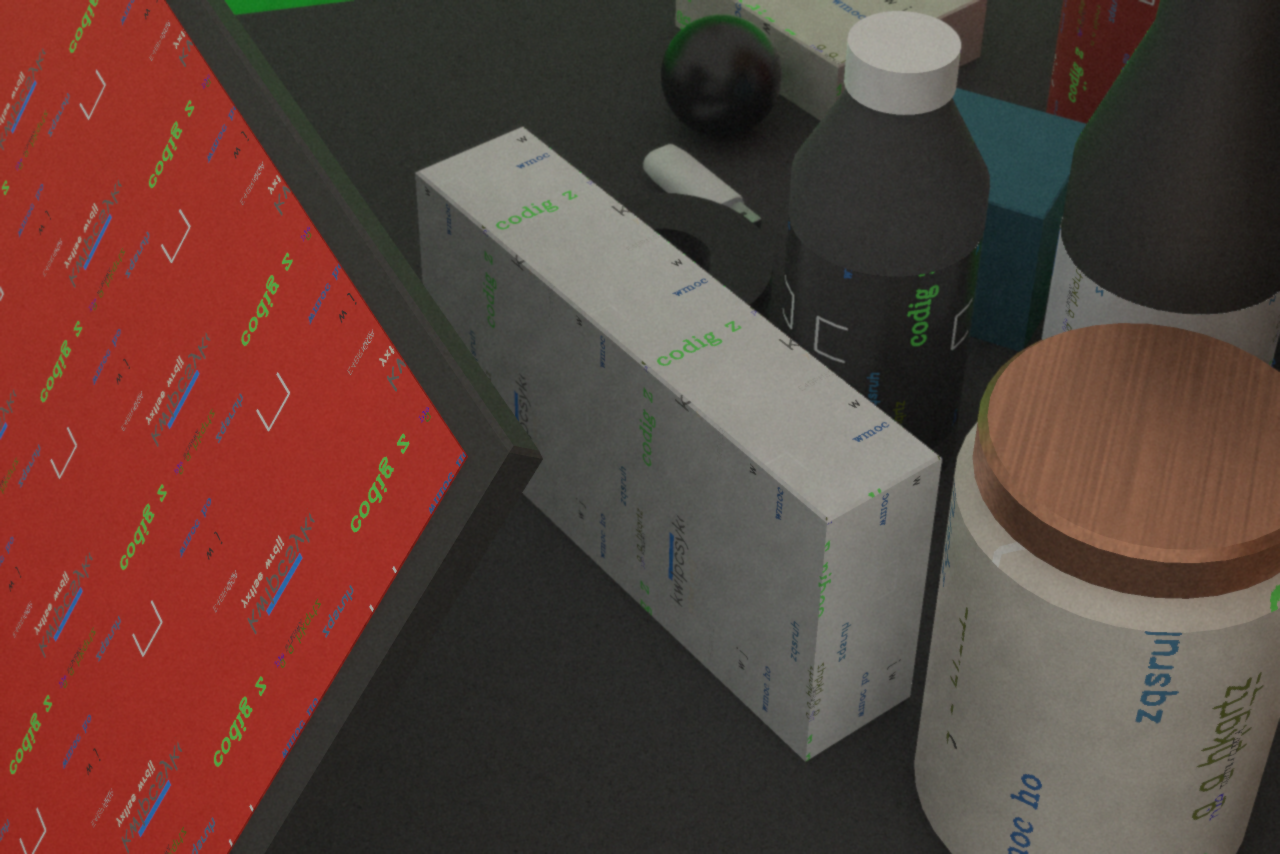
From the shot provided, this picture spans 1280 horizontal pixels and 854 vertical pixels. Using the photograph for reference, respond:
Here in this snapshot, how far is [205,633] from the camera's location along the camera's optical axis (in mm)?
481

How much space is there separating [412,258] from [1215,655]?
13.72 inches

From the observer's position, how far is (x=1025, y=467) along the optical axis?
1.668 feet

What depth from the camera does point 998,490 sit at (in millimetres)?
509

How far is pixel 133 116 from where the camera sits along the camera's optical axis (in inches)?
21.26

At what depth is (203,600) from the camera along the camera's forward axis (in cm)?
48.4

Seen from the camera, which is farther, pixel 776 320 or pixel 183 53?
pixel 776 320

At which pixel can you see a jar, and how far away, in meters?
(1108, 601), 0.501 meters

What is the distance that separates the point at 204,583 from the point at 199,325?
5.8 cm

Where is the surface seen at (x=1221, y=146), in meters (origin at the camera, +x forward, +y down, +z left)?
(0.546, -0.066, -0.138)

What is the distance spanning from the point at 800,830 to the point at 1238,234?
186 mm

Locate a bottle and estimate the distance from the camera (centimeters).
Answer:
(890, 228), 61.9 centimeters

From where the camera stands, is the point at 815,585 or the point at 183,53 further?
the point at 815,585

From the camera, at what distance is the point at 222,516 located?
0.48 metres

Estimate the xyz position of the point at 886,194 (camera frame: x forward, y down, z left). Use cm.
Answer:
(61.7, -6.2, -6.6)

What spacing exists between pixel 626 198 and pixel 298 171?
289mm

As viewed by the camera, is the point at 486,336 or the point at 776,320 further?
the point at 776,320

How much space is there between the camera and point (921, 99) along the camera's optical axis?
0.61 meters

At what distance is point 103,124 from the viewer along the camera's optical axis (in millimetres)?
551
